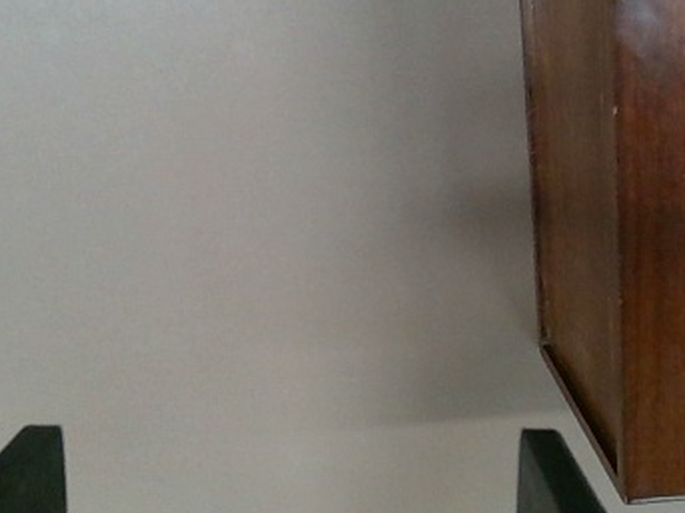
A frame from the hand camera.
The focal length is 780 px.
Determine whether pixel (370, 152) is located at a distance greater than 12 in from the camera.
Yes.
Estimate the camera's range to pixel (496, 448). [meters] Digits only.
0.694
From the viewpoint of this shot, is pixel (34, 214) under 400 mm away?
No.
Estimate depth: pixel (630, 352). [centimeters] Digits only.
43.4
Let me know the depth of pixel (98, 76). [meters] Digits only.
0.598
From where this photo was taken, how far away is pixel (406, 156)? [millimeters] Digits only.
615
